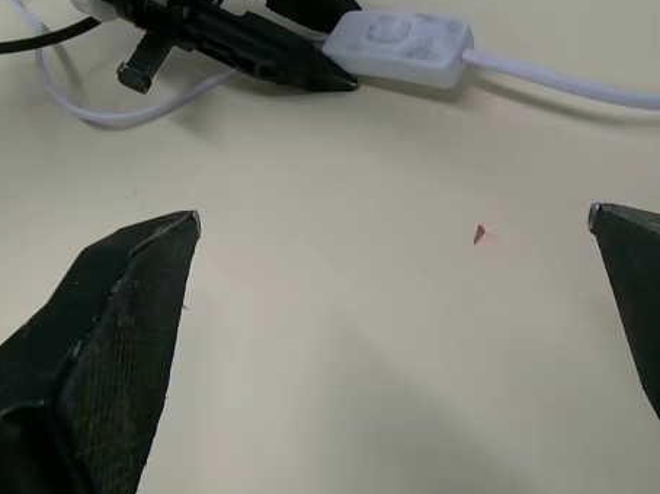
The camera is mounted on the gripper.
Prompt: Planning a pinch grasp on the small white oblong plastic switch near [401, 45]: how wide is it in m? A rough figure will do.
Response: 0.03

